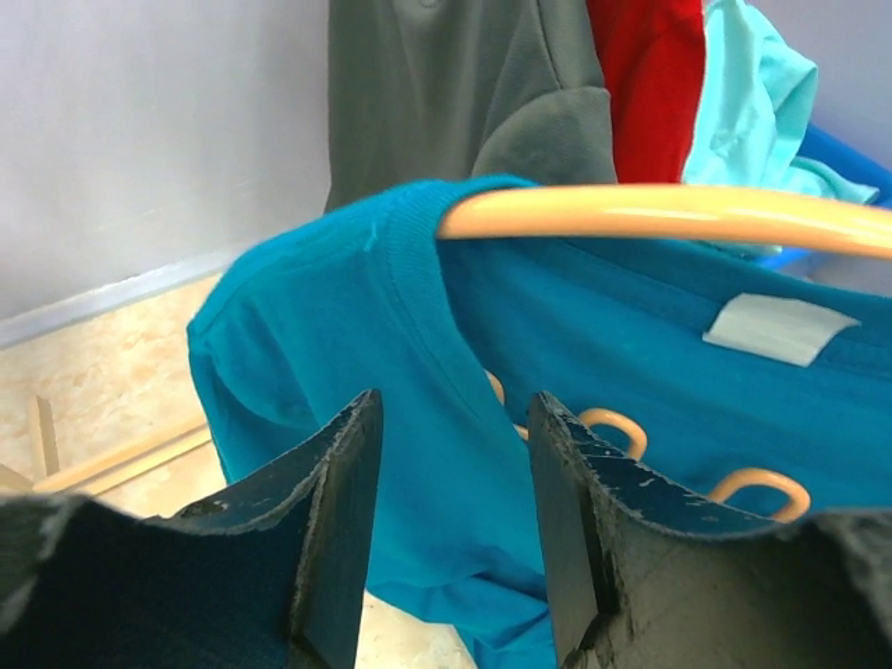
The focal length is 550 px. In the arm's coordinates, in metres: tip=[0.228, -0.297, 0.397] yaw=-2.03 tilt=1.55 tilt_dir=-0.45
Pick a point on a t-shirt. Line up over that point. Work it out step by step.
T-shirt: pixel (351, 303)
Where the gripper would land: (465, 645)
Gap right in the image ≈ -0.031 m
Gap up in the image ≈ 0.026 m
Image right, in the arm's axes = (cos(yaw), sin(yaw)) = (cos(-2.03), sin(-2.03)) = (-0.443, -0.896)
Image up, in the arm's axes = (-sin(yaw), cos(yaw)) = (0.896, -0.443)
Move = gap right * image right + gap up * image up = -0.031 * (-0.443, -0.896) + 0.026 * (0.896, -0.443) = (0.037, 0.016) m
Goal = tip + move = (0.228, -0.297) + (0.037, 0.016) = (0.265, -0.281) m
Distance to move = sqrt(0.037^2 + 0.016^2) = 0.040 m
Lined up to begin with (within 0.02 m)? 0.040 >= 0.02, so no
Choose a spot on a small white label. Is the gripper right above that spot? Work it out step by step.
Small white label: pixel (778, 328)
Where the gripper would land: (465, 645)
Gap right in the image ≈ 0.072 m
Gap up in the image ≈ -0.001 m
Image right, in the arm's axes = (cos(yaw), sin(yaw)) = (cos(-2.03), sin(-2.03)) = (-0.443, -0.896)
Image up, in the arm's axes = (-sin(yaw), cos(yaw)) = (0.896, -0.443)
Move = gap right * image right + gap up * image up = 0.072 * (-0.443, -0.896) + (-0.001) * (0.896, -0.443) = (-0.033, -0.064) m
Goal = tip + move = (0.228, -0.297) + (-0.033, -0.064) = (0.195, -0.361) m
Distance to move = sqrt((-0.033)^2 + (-0.064)^2) = 0.072 m
Lined up (within 0.02 m)? 0.072 >= 0.02, so no
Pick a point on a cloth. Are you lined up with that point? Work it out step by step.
Cloth: pixel (648, 42)
Where the gripper would land: (465, 645)
Gap right in the image ≈ 0.079 m
Gap up in the image ≈ 0.157 m
Image right, in the arm's axes = (cos(yaw), sin(yaw)) = (cos(-2.03), sin(-2.03)) = (-0.443, -0.896)
Image up, in the arm's axes = (-sin(yaw), cos(yaw)) = (0.896, -0.443)
Move = gap right * image right + gap up * image up = 0.079 * (-0.443, -0.896) + 0.157 * (0.896, -0.443) = (0.106, -0.140) m
Goal = tip + move = (0.228, -0.297) + (0.106, -0.140) = (0.334, -0.437) m
Distance to move = sqrt(0.106^2 + (-0.140)^2) = 0.176 m
Lined up (within 0.02 m)? 0.176 >= 0.02, so no
